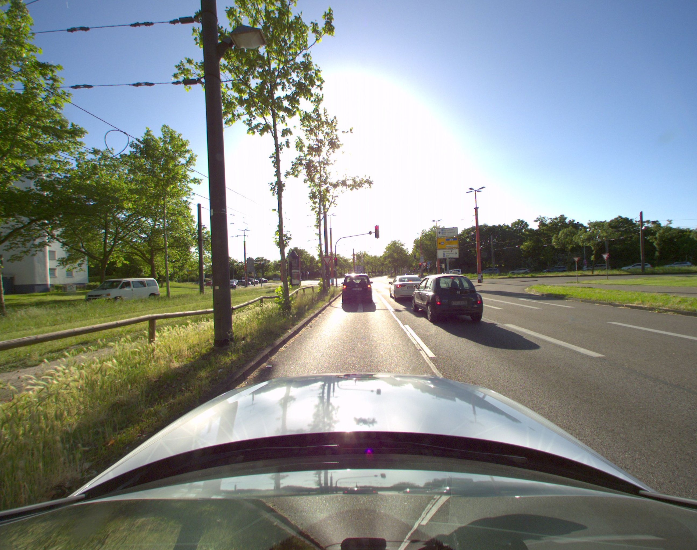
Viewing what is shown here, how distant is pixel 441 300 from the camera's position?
26.6 feet

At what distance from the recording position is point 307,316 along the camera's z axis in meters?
8.98

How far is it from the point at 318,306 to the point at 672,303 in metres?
13.1

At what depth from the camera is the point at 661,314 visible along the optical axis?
27.3 ft

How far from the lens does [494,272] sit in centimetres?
5534

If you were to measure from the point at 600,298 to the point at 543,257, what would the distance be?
63.4 meters

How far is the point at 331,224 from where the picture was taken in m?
46.6

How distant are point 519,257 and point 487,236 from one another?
1112 centimetres

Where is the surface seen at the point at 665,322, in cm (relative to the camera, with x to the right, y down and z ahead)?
(867, 134, 725)

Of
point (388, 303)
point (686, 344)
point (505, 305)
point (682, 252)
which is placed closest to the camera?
point (686, 344)

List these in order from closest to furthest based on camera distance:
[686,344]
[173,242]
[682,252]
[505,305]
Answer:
[686,344], [505,305], [173,242], [682,252]

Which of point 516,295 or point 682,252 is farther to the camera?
point 682,252

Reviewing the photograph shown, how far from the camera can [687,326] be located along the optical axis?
22.0 feet

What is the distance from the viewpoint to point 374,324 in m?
7.94

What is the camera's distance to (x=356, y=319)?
28.9 ft

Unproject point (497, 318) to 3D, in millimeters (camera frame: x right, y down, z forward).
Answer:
(4774, 1462, 8667)

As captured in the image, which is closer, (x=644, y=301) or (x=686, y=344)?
(x=686, y=344)

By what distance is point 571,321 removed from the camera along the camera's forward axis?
25.7ft

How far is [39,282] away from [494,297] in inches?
2156

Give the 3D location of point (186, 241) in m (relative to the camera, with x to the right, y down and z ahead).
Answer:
(-19.02, -3.62, 29.68)

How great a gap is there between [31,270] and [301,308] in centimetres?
4736

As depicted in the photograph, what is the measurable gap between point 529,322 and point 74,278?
64.1 meters

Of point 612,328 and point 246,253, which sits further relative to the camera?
point 246,253
